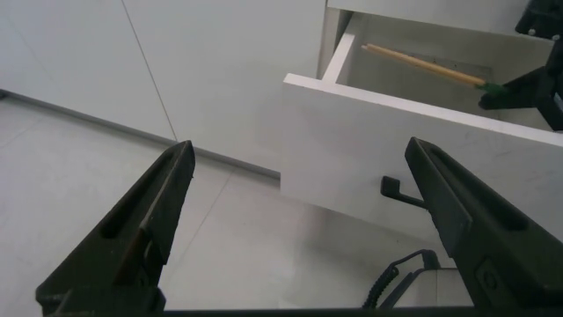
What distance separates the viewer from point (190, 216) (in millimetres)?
764

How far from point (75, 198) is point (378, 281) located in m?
0.799

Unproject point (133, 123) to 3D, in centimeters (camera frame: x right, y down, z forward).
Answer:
(-39.8, -10.2, 79.6)

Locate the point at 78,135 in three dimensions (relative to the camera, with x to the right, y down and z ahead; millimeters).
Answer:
(-633, -82, 917)

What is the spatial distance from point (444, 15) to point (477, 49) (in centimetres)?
30.4

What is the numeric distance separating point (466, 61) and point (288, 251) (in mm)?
581

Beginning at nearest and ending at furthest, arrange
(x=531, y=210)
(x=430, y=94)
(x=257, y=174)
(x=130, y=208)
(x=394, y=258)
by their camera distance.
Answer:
(x=130, y=208) → (x=531, y=210) → (x=430, y=94) → (x=394, y=258) → (x=257, y=174)

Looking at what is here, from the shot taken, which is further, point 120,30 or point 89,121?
point 89,121

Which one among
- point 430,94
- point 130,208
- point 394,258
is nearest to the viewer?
point 130,208

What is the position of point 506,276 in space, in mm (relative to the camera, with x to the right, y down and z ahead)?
(59, 30, 74)

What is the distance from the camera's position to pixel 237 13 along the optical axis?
18.32 inches

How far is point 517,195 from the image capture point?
30.0 cm

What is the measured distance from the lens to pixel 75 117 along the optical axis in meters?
0.963

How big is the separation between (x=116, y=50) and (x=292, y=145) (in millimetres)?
488

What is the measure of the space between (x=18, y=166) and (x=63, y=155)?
0.123 meters

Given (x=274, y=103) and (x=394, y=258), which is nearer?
(x=274, y=103)

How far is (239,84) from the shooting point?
572 mm

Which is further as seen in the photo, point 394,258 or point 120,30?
point 394,258

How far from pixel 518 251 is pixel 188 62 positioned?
59.5 cm

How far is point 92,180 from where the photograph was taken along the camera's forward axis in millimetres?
818

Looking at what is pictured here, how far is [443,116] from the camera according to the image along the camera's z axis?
0.272 m

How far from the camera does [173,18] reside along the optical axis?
51.0cm

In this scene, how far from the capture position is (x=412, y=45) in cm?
62.9
